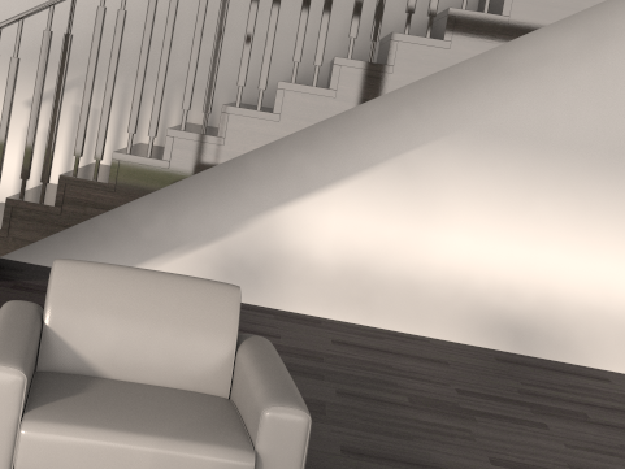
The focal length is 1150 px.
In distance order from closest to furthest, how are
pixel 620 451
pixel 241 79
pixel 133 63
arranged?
pixel 620 451
pixel 241 79
pixel 133 63

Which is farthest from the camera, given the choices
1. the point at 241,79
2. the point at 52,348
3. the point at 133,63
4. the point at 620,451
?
the point at 133,63

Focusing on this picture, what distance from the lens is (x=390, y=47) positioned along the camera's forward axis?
242 inches

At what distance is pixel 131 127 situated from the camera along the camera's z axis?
6.20 meters

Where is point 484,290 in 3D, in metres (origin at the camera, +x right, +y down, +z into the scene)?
(1.04, 0.33, 7.32)

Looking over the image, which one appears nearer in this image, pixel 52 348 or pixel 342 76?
pixel 52 348

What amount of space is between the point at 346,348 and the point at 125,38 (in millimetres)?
2355

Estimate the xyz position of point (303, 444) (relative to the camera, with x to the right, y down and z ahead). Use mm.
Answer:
(-30, 576, 3280)

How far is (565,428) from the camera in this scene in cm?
581

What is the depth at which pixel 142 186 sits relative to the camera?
6.24 m

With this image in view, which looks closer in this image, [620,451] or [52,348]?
[52,348]

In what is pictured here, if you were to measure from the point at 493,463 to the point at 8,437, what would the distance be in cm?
247

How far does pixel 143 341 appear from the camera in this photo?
377cm

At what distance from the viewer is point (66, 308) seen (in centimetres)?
374

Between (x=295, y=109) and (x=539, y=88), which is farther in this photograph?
(x=539, y=88)

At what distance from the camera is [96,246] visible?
728 cm

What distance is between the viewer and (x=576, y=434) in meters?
5.73

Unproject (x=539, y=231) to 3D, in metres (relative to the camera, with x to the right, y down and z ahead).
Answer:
(1.38, -0.03, 7.27)

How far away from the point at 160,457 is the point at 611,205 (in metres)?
4.73

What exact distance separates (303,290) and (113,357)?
362cm

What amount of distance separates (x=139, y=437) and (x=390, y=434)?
7.04 ft

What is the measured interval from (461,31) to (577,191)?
1.58m

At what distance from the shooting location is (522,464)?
5.08m
